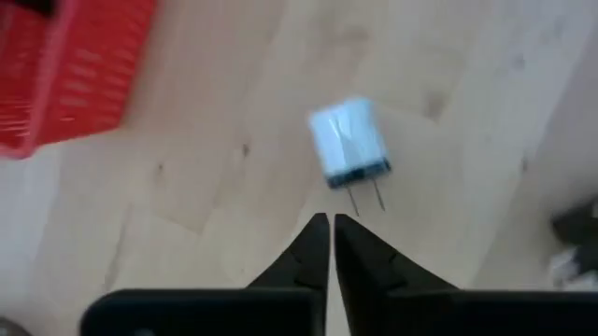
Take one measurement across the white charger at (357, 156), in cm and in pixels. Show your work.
Physical span ≈ 2.8 cm
Edges: (323, 167), (386, 148)
Span in the image = √((386 - 323)² + (167 - 148)²) = 66 px
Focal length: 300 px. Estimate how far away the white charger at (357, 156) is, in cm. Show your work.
Depth = focal length · physical span / span in the image = 300 · 2.8 / 66 = 12.7 cm
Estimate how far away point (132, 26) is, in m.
0.15
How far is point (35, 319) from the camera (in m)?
0.18
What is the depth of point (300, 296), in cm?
3.6
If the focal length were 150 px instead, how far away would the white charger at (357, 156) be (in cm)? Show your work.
Depth = focal length · physical span / span in the image = 150 · 2.8 / 66 = 6.4 cm
